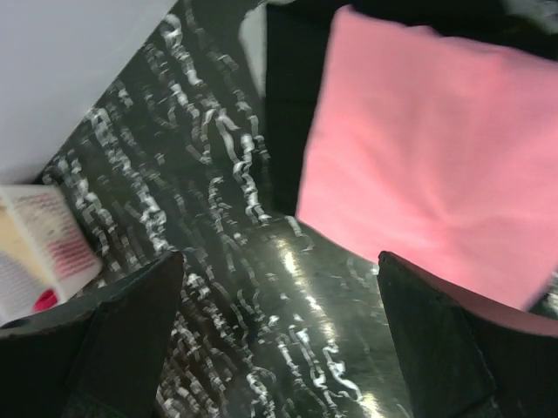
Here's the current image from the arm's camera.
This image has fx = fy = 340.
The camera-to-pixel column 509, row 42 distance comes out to 9.7 inches.
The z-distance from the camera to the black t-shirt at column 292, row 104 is 12.4 inches.
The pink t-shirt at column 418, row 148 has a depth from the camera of 9.7 inches.
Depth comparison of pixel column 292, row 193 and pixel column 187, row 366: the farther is pixel column 187, row 366.
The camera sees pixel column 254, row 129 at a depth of 15.8 inches.
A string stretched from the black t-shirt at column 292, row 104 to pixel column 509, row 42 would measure 6.8 inches.
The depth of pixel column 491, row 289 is 9.7 inches.
